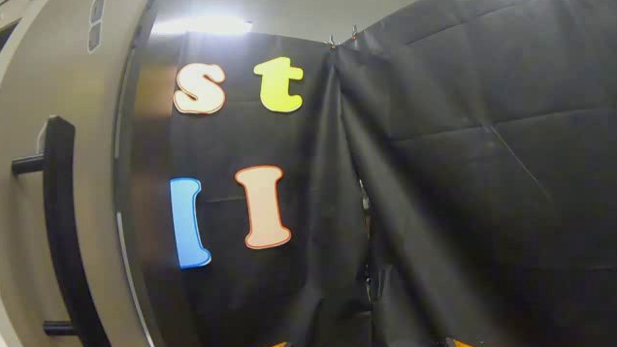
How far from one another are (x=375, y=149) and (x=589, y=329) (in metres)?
0.911

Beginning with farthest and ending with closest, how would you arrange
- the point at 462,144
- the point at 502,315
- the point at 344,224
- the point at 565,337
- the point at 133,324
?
the point at 344,224, the point at 462,144, the point at 502,315, the point at 565,337, the point at 133,324

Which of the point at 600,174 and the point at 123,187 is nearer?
the point at 123,187

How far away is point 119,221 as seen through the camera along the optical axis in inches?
11.21

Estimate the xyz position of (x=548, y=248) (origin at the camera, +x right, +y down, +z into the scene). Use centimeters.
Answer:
(49.9, 16.5, 48.7)

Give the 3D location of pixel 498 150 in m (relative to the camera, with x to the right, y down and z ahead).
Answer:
(0.437, -0.075, 0.627)

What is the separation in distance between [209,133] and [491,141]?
2.901 ft

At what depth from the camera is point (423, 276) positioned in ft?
2.605

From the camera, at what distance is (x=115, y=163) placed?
28.7 centimetres

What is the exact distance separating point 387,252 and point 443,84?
660 mm

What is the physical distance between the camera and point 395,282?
97.1 centimetres

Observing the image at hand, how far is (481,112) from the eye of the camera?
2.215ft

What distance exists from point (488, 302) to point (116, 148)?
82.8 centimetres

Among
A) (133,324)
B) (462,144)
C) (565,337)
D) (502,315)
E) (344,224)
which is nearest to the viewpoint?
(133,324)

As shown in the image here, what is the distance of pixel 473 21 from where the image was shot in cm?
69.5

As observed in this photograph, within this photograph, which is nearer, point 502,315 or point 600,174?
point 600,174

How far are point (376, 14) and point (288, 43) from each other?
477 millimetres

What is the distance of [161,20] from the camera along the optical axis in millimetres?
358

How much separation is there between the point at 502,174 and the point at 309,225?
29.97 inches

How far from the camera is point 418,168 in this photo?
34.11 inches

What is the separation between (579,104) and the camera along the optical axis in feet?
1.454

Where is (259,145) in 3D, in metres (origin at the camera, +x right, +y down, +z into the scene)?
(-0.184, -0.119, 1.145)

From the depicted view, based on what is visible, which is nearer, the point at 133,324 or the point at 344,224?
the point at 133,324
